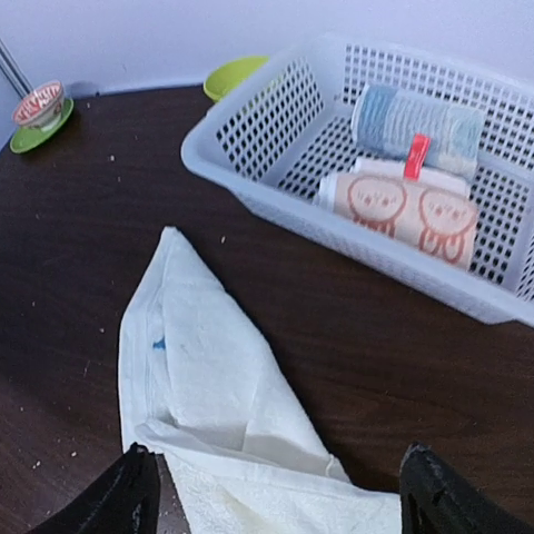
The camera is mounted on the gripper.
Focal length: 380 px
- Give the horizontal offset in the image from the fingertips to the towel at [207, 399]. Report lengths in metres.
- 0.054 metres left
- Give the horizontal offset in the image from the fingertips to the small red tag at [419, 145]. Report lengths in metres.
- 0.134 metres right
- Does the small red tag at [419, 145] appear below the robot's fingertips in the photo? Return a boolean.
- False
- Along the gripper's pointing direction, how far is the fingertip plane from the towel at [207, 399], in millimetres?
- ~161 millimetres
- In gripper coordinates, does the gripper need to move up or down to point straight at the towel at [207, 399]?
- Down
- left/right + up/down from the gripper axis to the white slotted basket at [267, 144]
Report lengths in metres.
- 0.007 metres left and 0.048 metres up
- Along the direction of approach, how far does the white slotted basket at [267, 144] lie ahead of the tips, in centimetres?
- ~35.0 centimetres
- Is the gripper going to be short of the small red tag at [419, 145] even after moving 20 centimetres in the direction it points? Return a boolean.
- True
